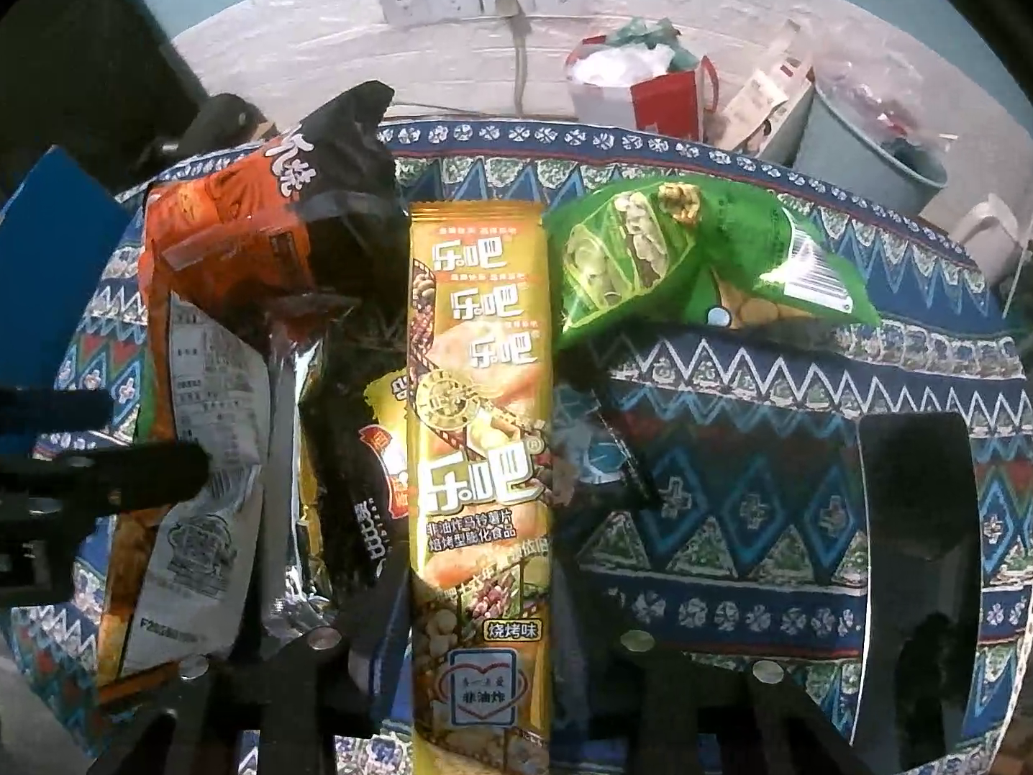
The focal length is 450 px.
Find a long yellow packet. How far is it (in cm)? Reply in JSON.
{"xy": [478, 293], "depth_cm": 11.7}
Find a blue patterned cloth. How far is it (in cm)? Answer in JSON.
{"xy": [750, 563], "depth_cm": 13.9}
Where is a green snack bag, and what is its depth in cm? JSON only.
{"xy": [678, 248], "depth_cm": 11.9}
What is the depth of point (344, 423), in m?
0.150
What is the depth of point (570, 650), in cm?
7.9
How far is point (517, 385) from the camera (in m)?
0.114
